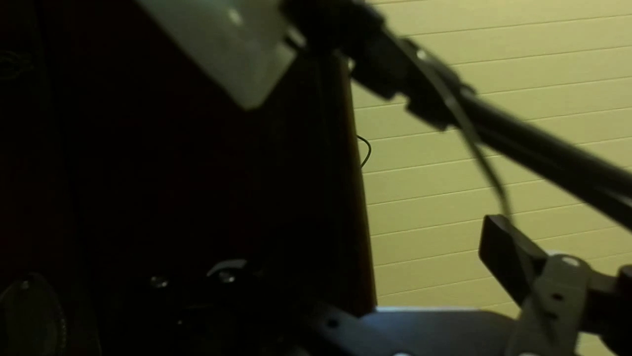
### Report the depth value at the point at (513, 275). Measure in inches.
5.3 in

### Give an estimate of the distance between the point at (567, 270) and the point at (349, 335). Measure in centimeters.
7.8 cm

